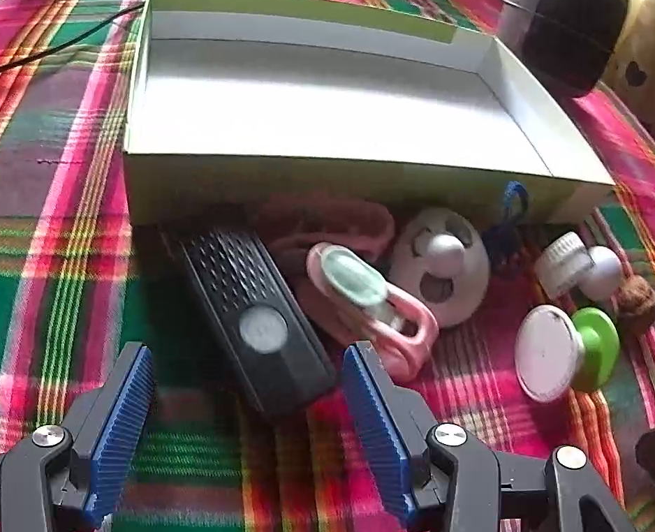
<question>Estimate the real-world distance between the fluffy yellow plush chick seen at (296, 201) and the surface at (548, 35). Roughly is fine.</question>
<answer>I'd need a view that shows the fluffy yellow plush chick, and this one doesn't.</answer>
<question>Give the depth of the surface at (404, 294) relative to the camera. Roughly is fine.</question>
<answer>Its depth is about 13 cm.</answer>
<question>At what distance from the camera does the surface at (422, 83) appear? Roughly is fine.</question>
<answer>Roughly 26 cm from the viewpoint.</answer>
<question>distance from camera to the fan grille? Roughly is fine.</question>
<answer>I don't see a fan grille.</answer>
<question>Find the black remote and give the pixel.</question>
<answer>(258, 320)</answer>
